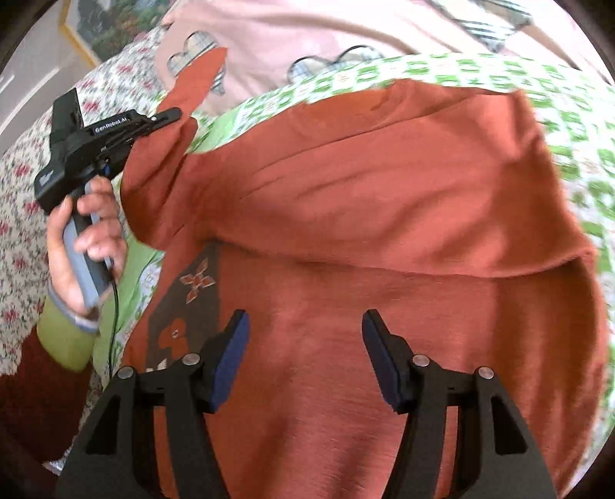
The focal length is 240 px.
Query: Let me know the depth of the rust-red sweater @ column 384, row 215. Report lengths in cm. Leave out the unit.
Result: 18.5
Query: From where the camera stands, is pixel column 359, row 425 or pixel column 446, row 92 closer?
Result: pixel column 359, row 425
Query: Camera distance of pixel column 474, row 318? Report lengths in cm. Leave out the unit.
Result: 11.8
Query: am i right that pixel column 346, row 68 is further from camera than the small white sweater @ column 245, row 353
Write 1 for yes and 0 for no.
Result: No small white sweater in this image.
